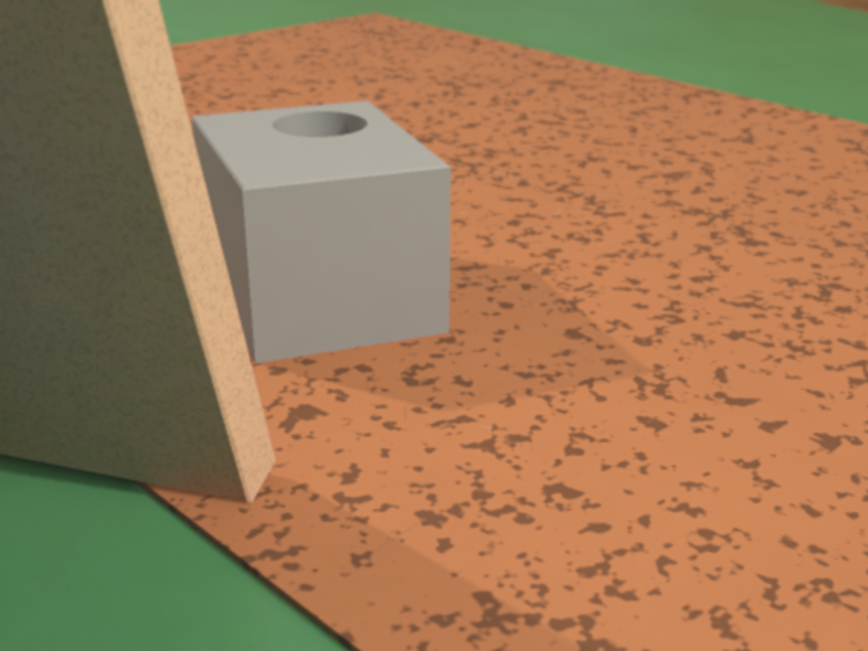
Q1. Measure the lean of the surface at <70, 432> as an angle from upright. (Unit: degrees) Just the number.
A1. 16

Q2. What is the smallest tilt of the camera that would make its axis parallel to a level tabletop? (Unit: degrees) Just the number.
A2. 25

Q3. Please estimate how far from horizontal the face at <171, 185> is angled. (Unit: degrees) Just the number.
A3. 90

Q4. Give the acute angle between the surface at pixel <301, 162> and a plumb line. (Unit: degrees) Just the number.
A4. 90

